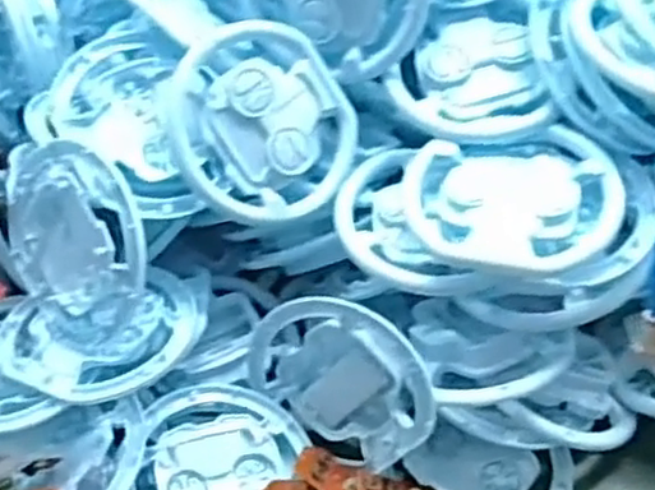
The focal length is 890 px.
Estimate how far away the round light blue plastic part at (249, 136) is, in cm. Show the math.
Edge pixels: (260, 20), (260, 226)
Real size ≈ 10.8 cm
Size in the image = 226 - 20 = 206 px
Distance = focal length · real size / size in the image = 890 · 10.8 / 206 = 46.7 cm
